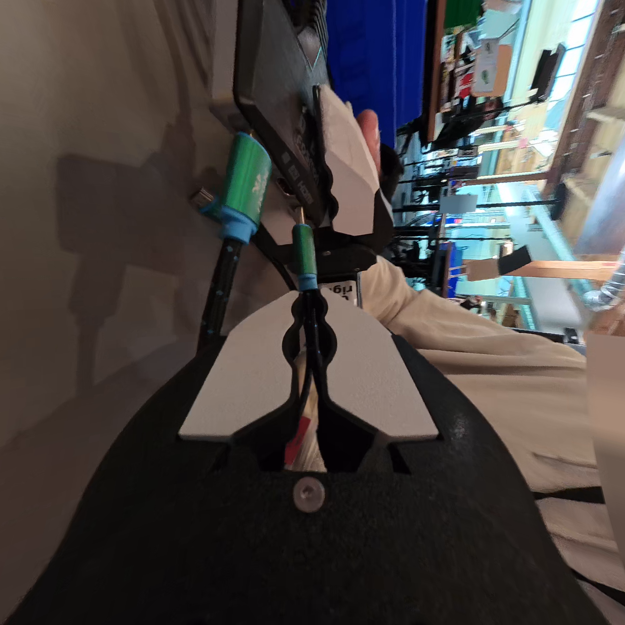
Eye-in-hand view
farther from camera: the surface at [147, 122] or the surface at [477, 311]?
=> the surface at [477, 311]
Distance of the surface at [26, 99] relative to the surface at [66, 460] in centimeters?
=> 16.0cm
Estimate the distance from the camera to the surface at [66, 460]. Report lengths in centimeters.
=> 12.9cm
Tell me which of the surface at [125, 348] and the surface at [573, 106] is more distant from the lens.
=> the surface at [573, 106]
